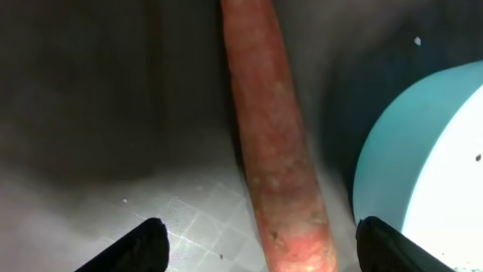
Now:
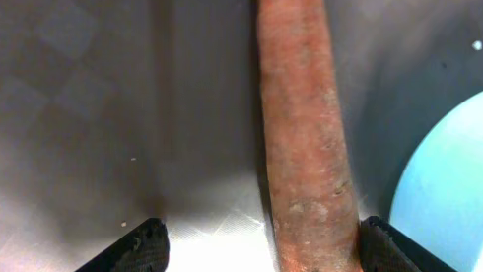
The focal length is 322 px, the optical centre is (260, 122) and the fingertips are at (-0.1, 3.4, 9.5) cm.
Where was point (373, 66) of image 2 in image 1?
[331, 62]
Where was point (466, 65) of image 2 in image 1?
[410, 57]
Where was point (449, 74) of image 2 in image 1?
[396, 65]
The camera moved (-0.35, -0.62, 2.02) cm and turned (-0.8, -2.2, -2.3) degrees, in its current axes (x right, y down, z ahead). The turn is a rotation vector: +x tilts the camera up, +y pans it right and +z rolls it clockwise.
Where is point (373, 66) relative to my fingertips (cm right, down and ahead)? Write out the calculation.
In image 1: (331, 62)
Lens distortion: small
Corrected for the turn = (331, 62) rotated by (0.8, 2.2, 2.3) degrees = (347, 60)
Shift in x = 347 − 373 = -26 px
Pixels from centre = 347 − 260 = 87 px
Depth = (focal length × move right − pixels from centre × move ahead) / shift = (322 × (-0.35) − 87 × 2.02) / (-26) = (-112.7 − 175.74) / (-26) = -288.44 / (-26) = 11.1 cm
Right of the camera = (x − centre x) × depth / focal length = (373 − 260) × 11.1 / 322 = 3.9 cm
Down from the camera = (y − centre y) × depth / focal length = (66 − 122) × 11.1 / 322 = -1.9 cm
Offset = (right, down, depth) − fingertips = (3.9, -1.9, 11.1) − (-0.1, 3.4, 9.5) = (4.0, -5.3, 1.6) cm
If I closed now, would that point be between the fingertips? no
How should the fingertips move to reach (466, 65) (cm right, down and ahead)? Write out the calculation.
In image 1: (410, 57)
Lens distortion: small
Corrected for the turn = (410, 57) rotated by (0.8, 2.2, 2.3) degrees = (428, 57)
Shift in x = 428 − 466 = -38 px
Pixels from centre = 428 − 260 = 168 px
Depth = (focal length × move right − pixels from centre × move ahead) / shift = (322 × (-0.35) − 168 × 2.02) / (-38) = (-112.7 − 339.36) / (-38) = -452.06 / (-38) = 11.9 cm
Right of the camera = (x − centre x) × depth / focal length = (466 − 260) × 11.9 / 322 = 7.6 cm
Down from the camera = (y − centre y) × depth / focal length = (65 − 122) × 11.9 / 322 = -2.1 cm
Offset = (right, down, depth) − fingertips = (7.6, -2.1, 11.9) − (-0.1, 3.4, 9.5) = (7.7, -5.5, 2.4) cm
If I closed now, would that point be between the fingertips? no
